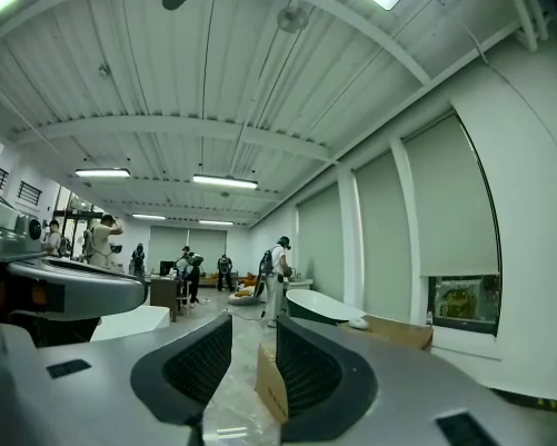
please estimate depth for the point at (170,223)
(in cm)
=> approximately 458.5 cm
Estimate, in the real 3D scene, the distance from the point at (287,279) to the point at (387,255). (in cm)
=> approximately 167.2 cm
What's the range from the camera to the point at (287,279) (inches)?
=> approximately 114.8 in
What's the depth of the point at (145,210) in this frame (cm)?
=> approximately 411.4 cm
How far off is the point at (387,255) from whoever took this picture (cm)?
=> approximately 191.6 cm
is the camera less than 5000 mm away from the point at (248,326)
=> yes
